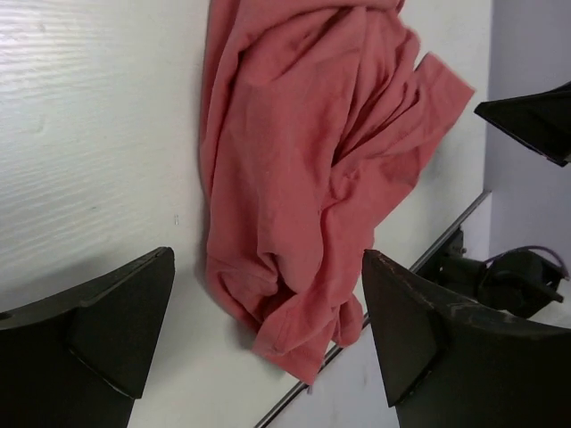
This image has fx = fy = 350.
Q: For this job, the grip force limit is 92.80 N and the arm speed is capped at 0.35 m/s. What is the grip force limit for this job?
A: 92.80 N
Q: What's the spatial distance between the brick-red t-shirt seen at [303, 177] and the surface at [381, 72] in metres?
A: 0.108 m
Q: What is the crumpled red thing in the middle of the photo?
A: A piece of cloth, possibly a garment
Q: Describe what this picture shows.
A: A crumpled red piece of fabric lies on a pale surface, with dark gripper fingers at the bottom edge and other black equipment on the right.
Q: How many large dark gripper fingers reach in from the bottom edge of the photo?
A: Two
